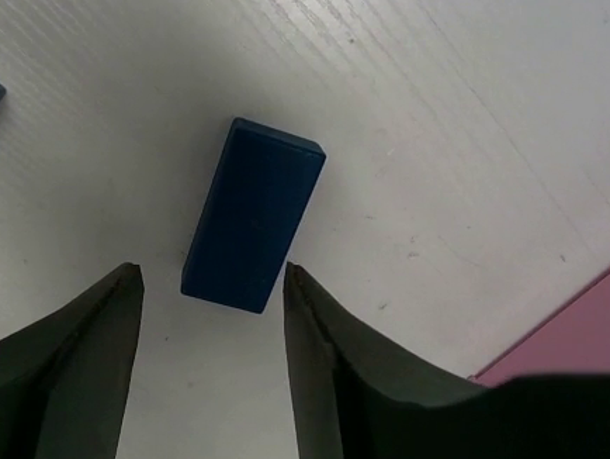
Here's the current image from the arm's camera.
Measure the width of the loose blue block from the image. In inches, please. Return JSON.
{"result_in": 1.2}
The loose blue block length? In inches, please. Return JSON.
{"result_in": 2.4}
